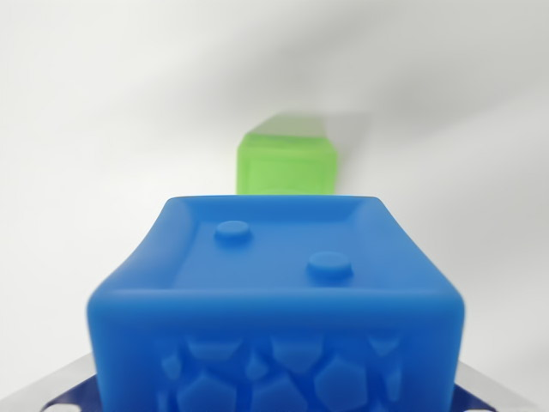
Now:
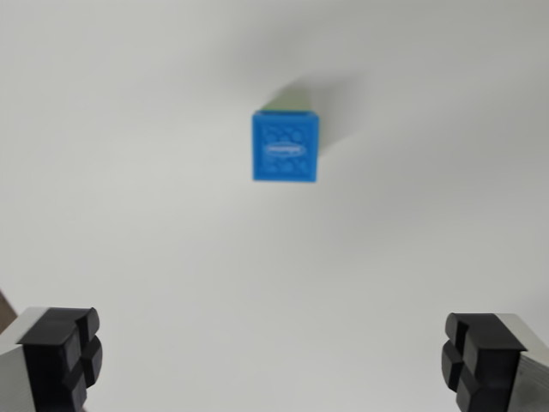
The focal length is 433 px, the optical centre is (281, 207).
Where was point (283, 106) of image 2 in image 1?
[282, 129]
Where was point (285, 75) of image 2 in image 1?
[285, 82]
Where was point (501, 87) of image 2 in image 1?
out of view
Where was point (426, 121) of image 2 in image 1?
[508, 156]
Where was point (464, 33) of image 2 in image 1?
out of view
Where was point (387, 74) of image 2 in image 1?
[449, 81]
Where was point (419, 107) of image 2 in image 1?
[498, 135]
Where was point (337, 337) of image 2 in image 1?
out of view
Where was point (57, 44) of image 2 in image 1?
out of view
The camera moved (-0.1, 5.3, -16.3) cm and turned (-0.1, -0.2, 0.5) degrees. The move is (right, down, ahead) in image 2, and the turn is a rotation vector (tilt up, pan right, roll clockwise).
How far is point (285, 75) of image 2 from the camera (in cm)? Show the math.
Match in image 1: (285, 82)
Lens distortion: small
Without the rotation = (285, 82) rotated by (0.1, 0.2, -0.5) degrees = (285, 81)
Disparity in y = 81 - 75 = 6 px, too small to triangulate
Depth ~ 43.3 cm
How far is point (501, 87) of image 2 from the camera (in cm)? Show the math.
Match in image 1: out of view, so can't triangulate
Depth ~ 43.4 cm
